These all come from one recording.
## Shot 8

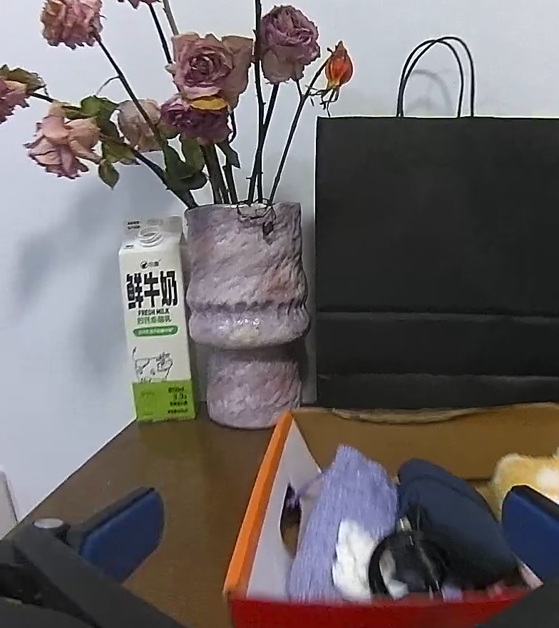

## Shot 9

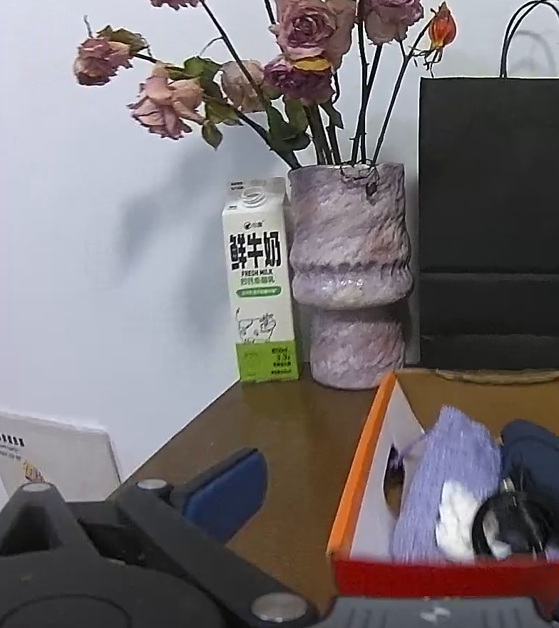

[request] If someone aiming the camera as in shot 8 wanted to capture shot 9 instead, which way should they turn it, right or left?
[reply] left
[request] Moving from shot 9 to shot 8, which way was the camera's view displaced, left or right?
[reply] right
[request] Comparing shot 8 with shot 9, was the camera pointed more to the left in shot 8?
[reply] no
